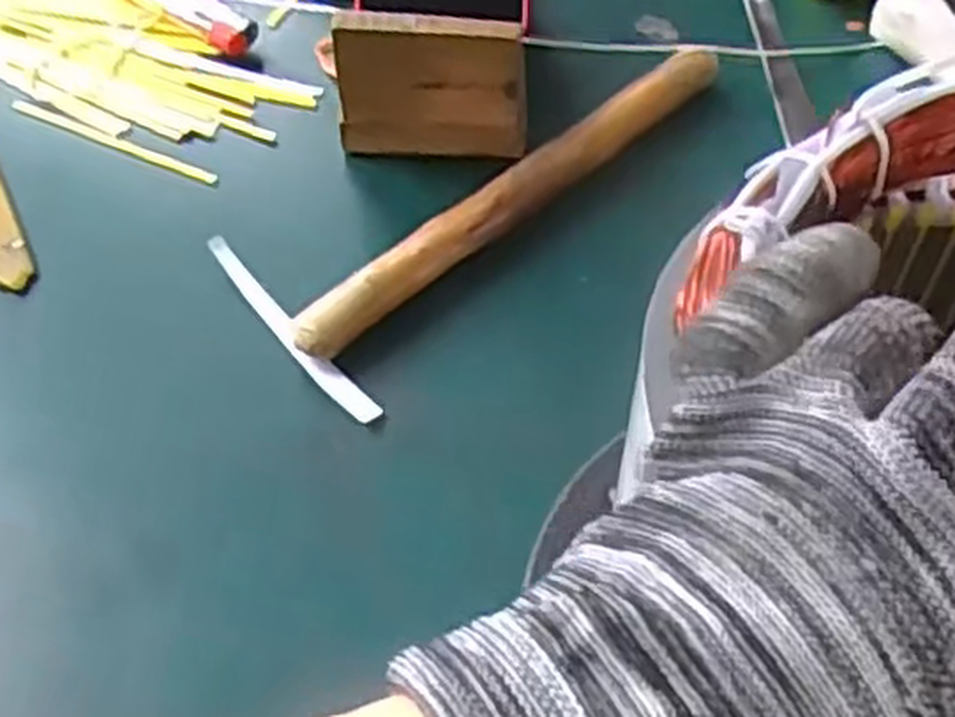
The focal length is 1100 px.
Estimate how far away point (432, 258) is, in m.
0.471
